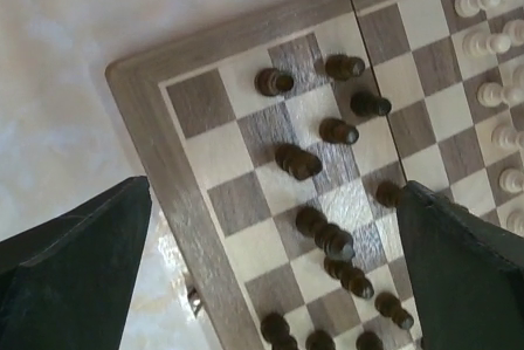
depth reading for the board seen at column 206, row 134: 10 inches
depth reading for the dark pawn seen at column 276, row 331: 10 inches
the board seen at column 206, row 134 left/right of gripper: left
